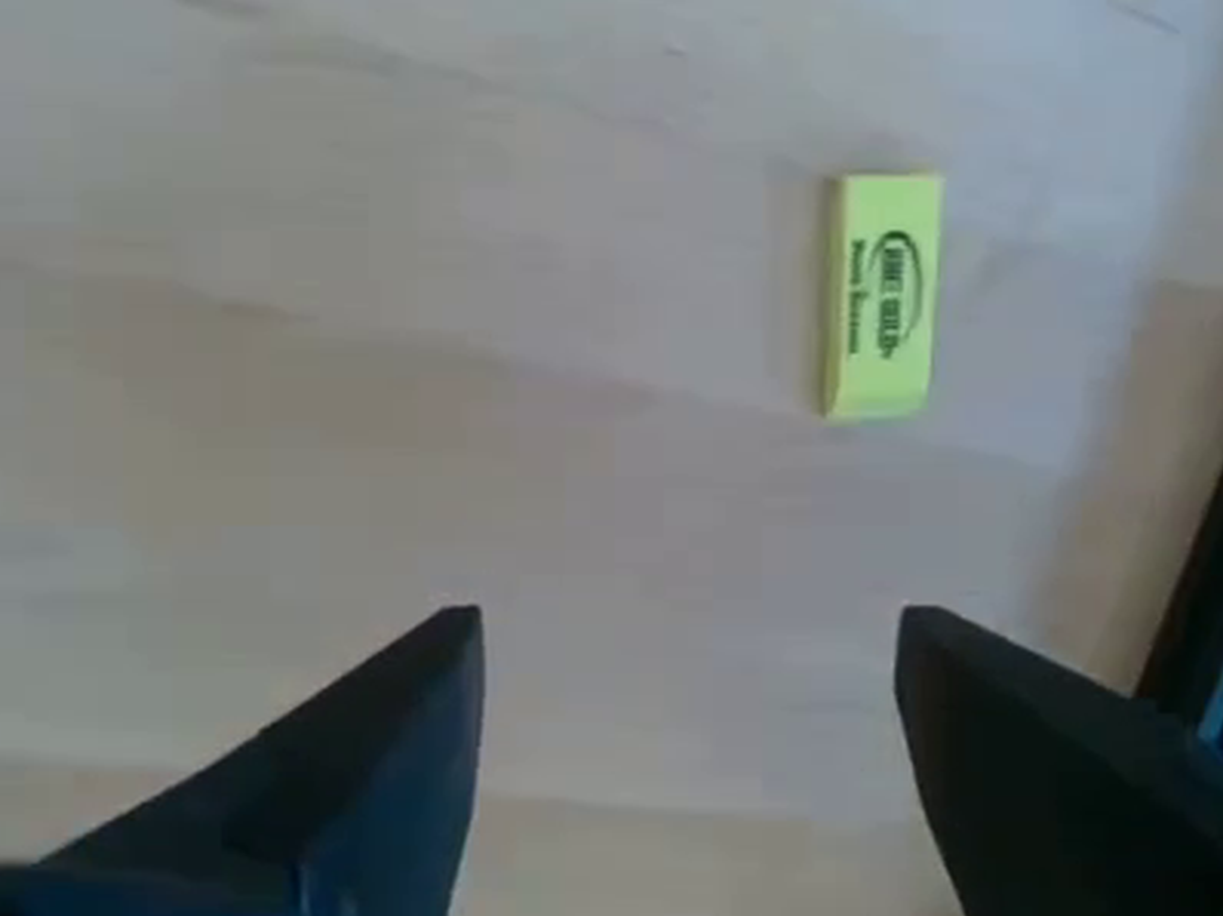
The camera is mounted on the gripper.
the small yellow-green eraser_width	2 cm
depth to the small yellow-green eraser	20 cm
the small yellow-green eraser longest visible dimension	5 cm
